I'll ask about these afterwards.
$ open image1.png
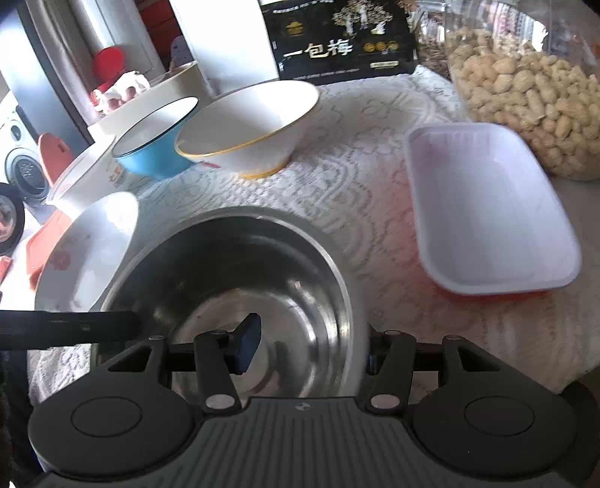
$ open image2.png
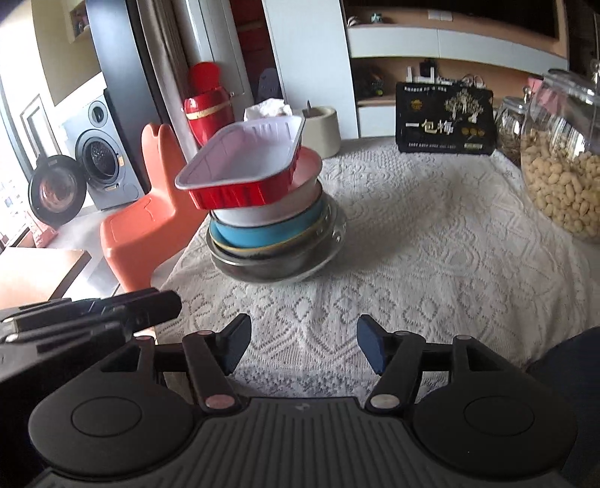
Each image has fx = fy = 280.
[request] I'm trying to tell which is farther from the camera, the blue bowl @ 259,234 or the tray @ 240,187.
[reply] the blue bowl
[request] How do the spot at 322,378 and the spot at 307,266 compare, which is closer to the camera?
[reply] the spot at 322,378
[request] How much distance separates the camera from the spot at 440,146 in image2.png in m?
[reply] approximately 0.549 m
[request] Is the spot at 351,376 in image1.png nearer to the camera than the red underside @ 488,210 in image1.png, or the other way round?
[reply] the spot at 351,376 in image1.png
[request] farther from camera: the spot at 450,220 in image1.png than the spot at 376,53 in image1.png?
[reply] no
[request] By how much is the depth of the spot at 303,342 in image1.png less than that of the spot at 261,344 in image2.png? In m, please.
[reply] 0.143 m
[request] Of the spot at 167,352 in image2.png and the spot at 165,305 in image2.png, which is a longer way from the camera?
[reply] the spot at 165,305 in image2.png
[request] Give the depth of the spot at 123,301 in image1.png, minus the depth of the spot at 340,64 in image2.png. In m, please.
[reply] -1.274 m
